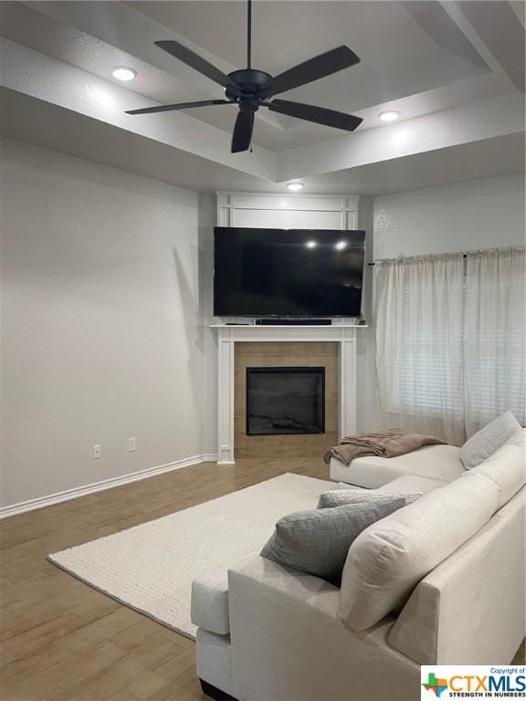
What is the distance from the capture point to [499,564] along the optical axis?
73.2 inches

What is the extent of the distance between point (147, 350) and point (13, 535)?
6.38 feet

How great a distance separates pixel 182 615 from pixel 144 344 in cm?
278

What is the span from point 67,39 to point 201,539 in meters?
3.11

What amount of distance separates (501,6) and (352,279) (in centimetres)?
290

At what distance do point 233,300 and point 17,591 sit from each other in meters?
3.17

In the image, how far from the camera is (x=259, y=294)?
17.3 ft

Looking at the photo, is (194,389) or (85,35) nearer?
(85,35)

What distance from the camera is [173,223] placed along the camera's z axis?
5133 millimetres

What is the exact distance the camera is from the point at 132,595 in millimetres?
2748

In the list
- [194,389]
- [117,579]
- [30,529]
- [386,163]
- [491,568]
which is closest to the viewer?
[491,568]

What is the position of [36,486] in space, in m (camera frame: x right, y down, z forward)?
(-1.73, 1.04, 4.08)

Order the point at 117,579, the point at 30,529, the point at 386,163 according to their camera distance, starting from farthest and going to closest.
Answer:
the point at 386,163 > the point at 30,529 > the point at 117,579

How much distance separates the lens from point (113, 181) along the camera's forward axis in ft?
15.0

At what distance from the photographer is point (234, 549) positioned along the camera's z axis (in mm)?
3273

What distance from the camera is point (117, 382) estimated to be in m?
4.68

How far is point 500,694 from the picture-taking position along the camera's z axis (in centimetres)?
167

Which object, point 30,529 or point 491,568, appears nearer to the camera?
point 491,568

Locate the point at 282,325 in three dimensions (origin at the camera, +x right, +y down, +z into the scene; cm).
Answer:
(20, -25, 541)

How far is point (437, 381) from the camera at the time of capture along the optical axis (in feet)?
16.6

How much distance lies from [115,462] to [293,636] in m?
3.27

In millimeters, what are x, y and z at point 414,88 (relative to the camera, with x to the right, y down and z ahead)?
(1081, -1878, 3824)

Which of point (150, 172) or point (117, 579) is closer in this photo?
point (117, 579)
